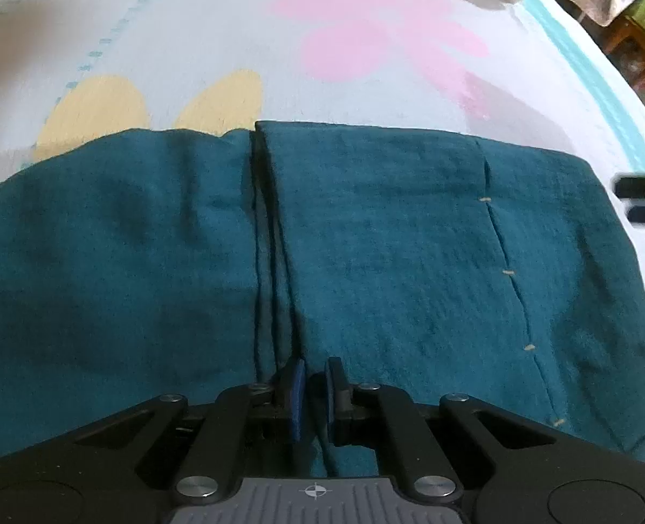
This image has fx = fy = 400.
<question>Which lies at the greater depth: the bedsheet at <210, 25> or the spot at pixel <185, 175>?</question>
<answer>Of the bedsheet at <210, 25> and the spot at pixel <185, 175>, the one with the larger depth is the bedsheet at <210, 25>.</answer>
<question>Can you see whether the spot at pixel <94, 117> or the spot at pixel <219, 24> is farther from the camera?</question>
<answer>For the spot at pixel <94, 117> versus the spot at pixel <219, 24>, the deeper object is the spot at pixel <219, 24>.</answer>
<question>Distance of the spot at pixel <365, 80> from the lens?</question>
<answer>The camera sees the spot at pixel <365, 80> at a depth of 0.27 meters.</answer>
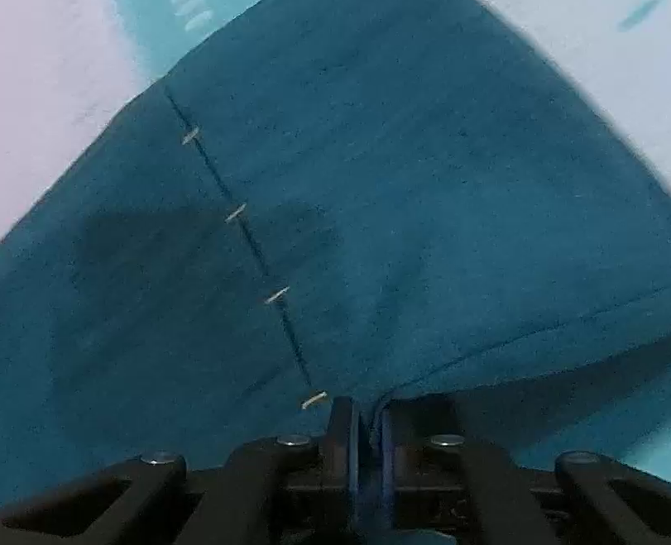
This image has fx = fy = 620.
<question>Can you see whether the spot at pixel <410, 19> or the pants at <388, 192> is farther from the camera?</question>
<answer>For the spot at pixel <410, 19> versus the pants at <388, 192>, the deeper object is the spot at pixel <410, 19>.</answer>
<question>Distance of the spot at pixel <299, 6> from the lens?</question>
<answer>The camera sees the spot at pixel <299, 6> at a depth of 0.29 meters.</answer>
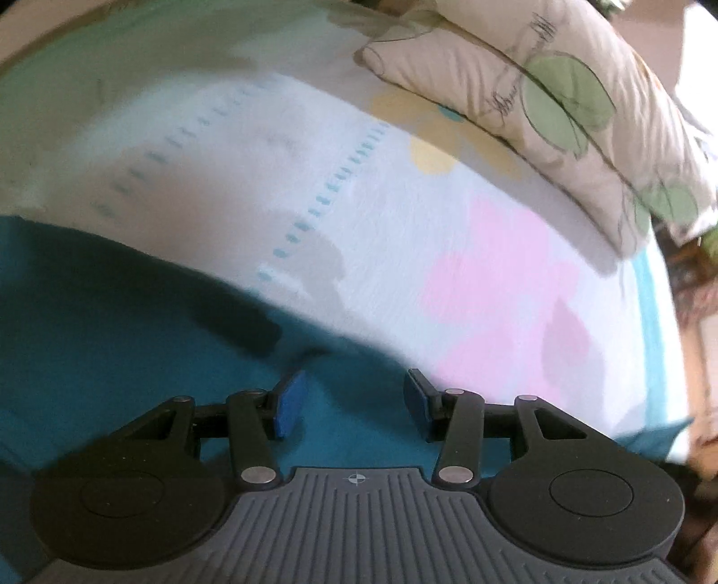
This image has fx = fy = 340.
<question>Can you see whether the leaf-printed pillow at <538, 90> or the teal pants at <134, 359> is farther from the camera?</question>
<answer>For the leaf-printed pillow at <538, 90> versus the teal pants at <134, 359>, the deeper object is the leaf-printed pillow.</answer>
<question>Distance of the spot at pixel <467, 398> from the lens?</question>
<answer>The camera sees the spot at pixel <467, 398> at a depth of 0.10 meters.</answer>
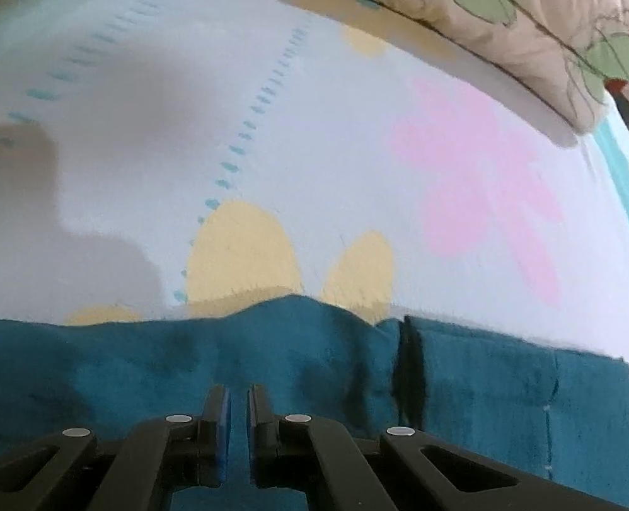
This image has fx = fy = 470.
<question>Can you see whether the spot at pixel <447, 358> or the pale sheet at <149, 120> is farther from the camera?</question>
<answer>For the spot at pixel <447, 358> versus the pale sheet at <149, 120>, the deeper object is the pale sheet at <149, 120>.</answer>
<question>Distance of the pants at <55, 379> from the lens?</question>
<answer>The camera sees the pants at <55, 379> at a depth of 0.17 meters.</answer>
